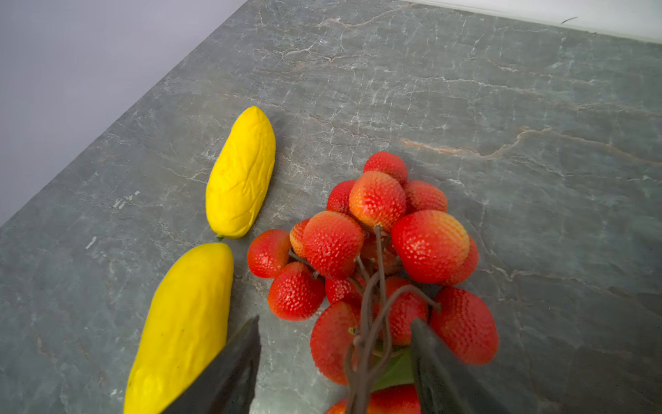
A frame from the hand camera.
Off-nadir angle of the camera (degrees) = 28
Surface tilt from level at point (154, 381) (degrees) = 22
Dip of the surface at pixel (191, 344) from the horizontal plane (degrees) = 61
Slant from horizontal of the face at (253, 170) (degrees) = 65
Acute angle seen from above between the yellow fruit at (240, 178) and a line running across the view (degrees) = 76
